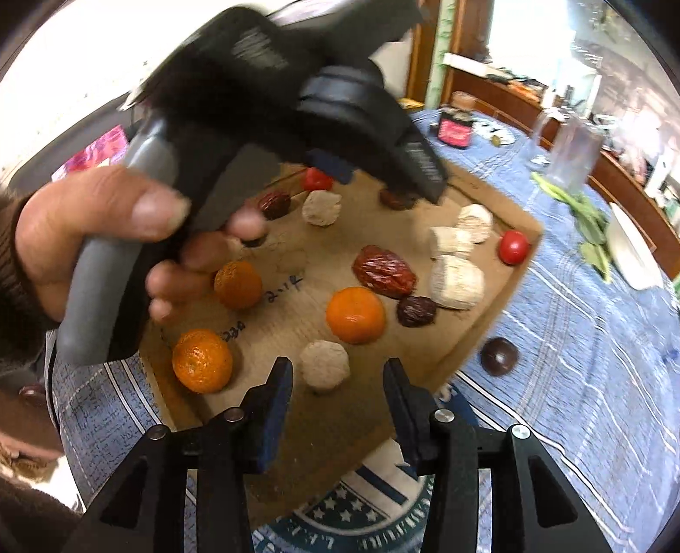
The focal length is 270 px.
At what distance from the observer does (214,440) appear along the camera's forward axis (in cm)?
5.7

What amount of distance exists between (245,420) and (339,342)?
3.67 inches

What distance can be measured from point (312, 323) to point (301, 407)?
53 mm

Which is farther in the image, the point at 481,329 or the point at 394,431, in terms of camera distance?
the point at 481,329

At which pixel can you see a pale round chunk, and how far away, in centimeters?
(324, 365), 13.2 centimeters

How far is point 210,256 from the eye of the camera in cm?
8.6

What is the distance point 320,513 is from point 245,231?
143mm

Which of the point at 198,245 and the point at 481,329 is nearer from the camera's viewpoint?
the point at 198,245

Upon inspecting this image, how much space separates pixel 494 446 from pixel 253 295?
0.148m

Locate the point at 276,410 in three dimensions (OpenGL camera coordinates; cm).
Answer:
(-2.2, -4.6, -8.1)

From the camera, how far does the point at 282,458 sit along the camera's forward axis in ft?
0.380

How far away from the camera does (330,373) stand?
13.0 centimetres

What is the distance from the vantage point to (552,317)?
177 mm

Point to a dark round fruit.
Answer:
(499, 356)

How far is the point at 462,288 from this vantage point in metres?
0.156

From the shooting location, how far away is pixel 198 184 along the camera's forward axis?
0.070 meters

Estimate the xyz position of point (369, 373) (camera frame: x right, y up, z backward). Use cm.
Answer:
(1.7, -5.7, -14.8)

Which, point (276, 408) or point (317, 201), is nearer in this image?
point (276, 408)

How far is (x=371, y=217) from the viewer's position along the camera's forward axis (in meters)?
0.230
